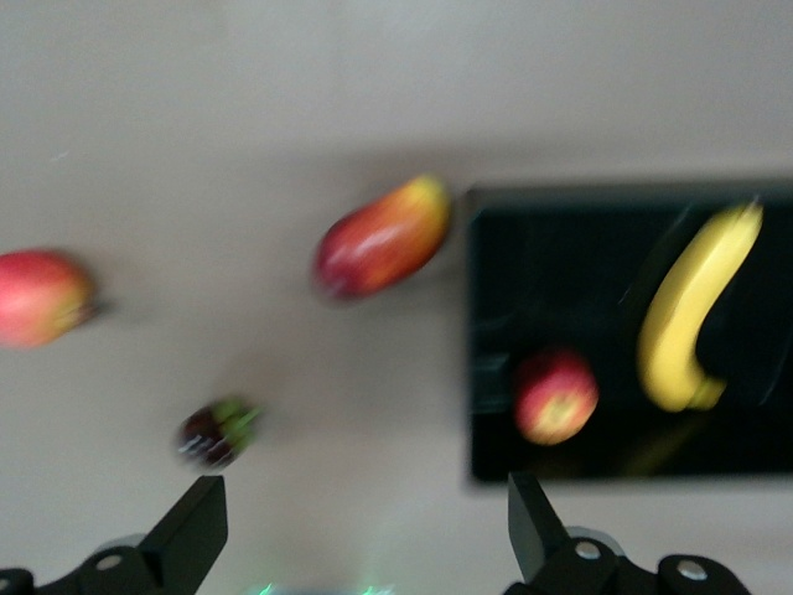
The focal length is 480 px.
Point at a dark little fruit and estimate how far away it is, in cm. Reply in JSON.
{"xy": [217, 429], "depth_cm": 44.2}
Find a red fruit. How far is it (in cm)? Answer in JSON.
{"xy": [45, 295], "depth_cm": 37.8}
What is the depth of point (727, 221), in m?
0.36
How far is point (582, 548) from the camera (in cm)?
10.5
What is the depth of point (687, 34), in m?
0.34
